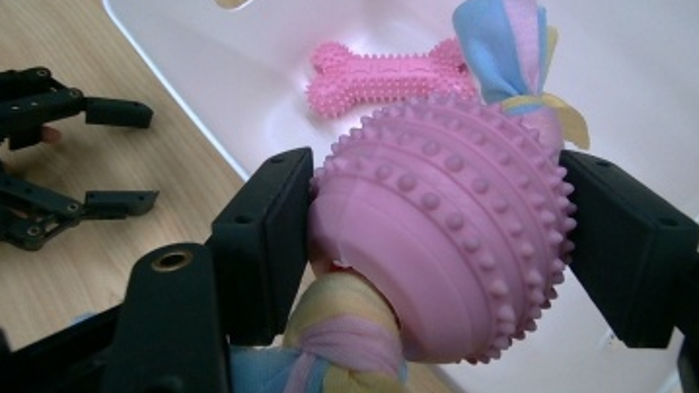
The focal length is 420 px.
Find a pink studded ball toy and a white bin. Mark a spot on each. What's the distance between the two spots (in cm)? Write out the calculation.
Pink studded ball toy: pixel (442, 209), depth ≈ 7.6 cm
White bin: pixel (684, 67), depth ≈ 19.8 cm
Difference in the image plane ≈ 13.8 cm
Depth difference = 19.8 − 7.6 = 12.2 cm
Total distance = √(difference in the image plane² + depth difference²) = √(13.8² + 12.2²) = 18.4 cm
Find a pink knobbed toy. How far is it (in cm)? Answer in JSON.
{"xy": [357, 78], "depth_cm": 28.9}
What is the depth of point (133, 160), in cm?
31.1
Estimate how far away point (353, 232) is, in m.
0.079
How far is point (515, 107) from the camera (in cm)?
10.8
